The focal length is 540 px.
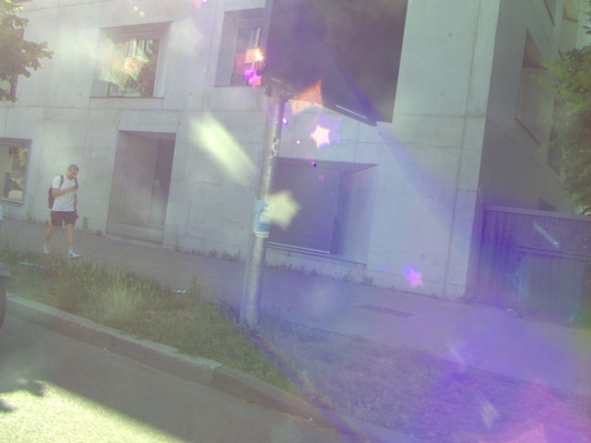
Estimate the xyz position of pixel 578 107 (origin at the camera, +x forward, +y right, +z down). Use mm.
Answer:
(6759, 3709, -1441)

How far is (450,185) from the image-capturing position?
10635mm

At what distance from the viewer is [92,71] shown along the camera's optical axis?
57.0 feet

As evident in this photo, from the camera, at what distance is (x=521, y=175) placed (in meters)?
13.4

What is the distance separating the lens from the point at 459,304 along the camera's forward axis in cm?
1021

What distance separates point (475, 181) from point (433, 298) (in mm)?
2396

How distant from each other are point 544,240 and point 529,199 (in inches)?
225

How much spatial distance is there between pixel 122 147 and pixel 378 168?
8644 millimetres

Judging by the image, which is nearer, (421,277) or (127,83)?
(421,277)

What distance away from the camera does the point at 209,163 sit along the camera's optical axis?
14.4 meters

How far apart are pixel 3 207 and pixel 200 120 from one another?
9.58 m

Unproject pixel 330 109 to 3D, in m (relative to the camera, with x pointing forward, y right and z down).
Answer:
(6.57, 0.44, -1.33)

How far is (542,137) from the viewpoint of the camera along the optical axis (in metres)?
15.1

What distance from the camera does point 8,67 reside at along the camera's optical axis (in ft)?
33.0

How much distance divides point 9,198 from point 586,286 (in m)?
8.48

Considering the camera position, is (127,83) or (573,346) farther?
(127,83)

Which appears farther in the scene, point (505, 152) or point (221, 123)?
point (221, 123)

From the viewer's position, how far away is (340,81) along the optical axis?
621 cm

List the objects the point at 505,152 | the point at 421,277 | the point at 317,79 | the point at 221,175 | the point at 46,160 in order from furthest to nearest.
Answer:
1. the point at 46,160
2. the point at 221,175
3. the point at 505,152
4. the point at 421,277
5. the point at 317,79

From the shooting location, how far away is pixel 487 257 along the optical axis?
10752mm

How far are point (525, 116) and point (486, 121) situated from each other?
522 cm

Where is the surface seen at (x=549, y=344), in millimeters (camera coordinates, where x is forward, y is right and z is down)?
(7207, 3517, 1646)

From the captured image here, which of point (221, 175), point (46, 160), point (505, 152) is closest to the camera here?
point (505, 152)
